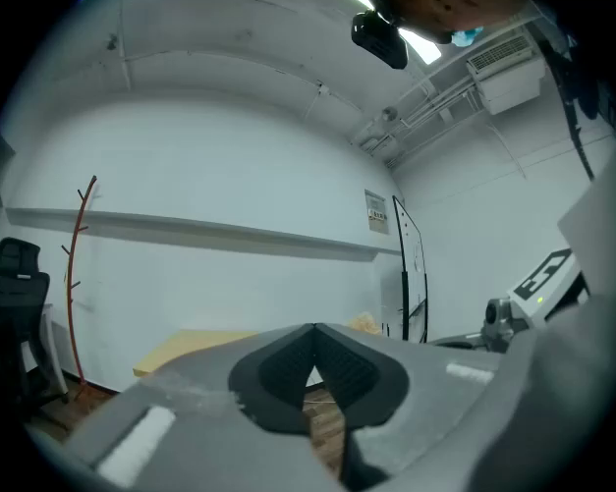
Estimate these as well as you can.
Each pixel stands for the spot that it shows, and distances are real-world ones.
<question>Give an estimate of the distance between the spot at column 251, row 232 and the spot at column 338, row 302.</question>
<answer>102.3cm</answer>
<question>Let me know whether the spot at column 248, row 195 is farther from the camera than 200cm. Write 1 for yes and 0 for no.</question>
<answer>0</answer>
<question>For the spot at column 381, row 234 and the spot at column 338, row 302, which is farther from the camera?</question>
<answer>the spot at column 381, row 234</answer>
